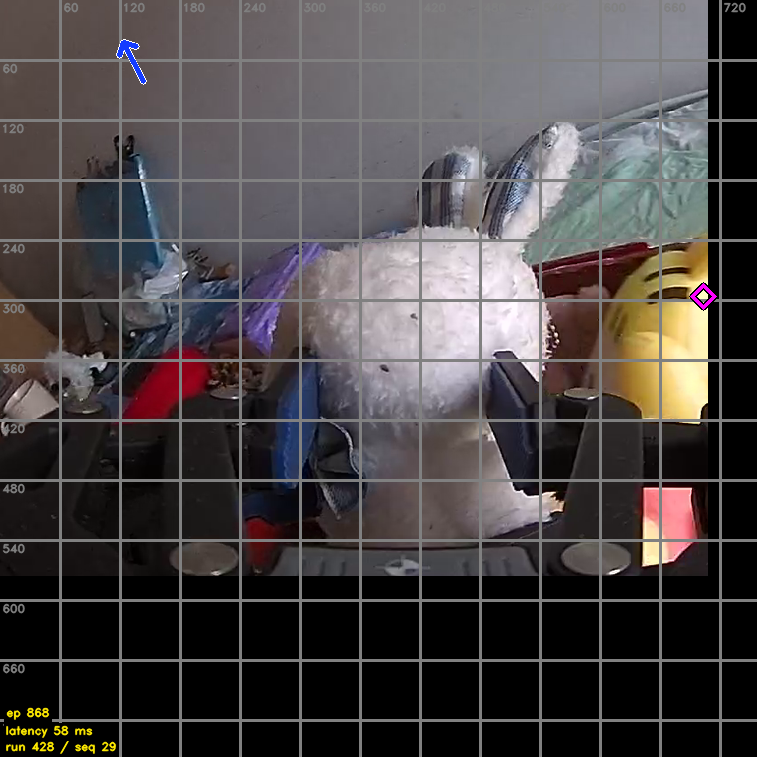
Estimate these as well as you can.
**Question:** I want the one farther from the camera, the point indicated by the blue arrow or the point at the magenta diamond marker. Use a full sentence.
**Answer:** Of the point indicated by the blue arrow and the point at the magenta diamond marker, the camera is farther from the point indicated by the blue arrow.

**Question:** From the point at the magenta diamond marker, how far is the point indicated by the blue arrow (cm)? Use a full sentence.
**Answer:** The real-world distance between the point at the magenta diamond marker and the point indicated by the blue arrow is approximately 94.3 cm.

